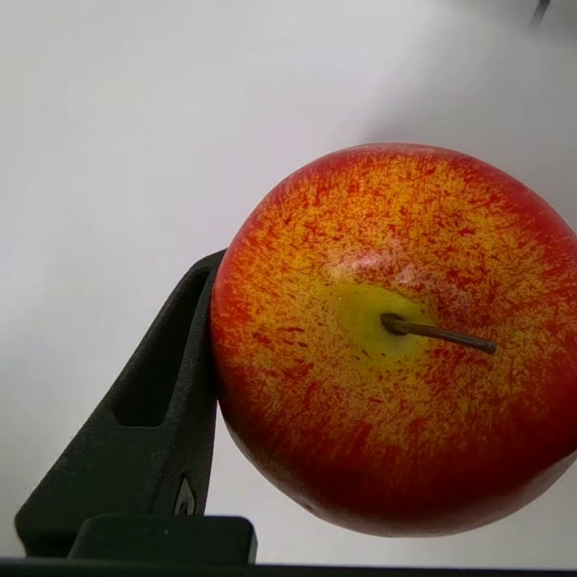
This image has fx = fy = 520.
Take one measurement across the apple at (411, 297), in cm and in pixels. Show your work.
Physical size ≈ 7.2 cm
Endpoints: (411, 144), (411, 534)
Size in the image = 534 - 144 = 390 px
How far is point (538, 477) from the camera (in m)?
0.086
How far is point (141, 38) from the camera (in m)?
0.256
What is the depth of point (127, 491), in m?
0.069
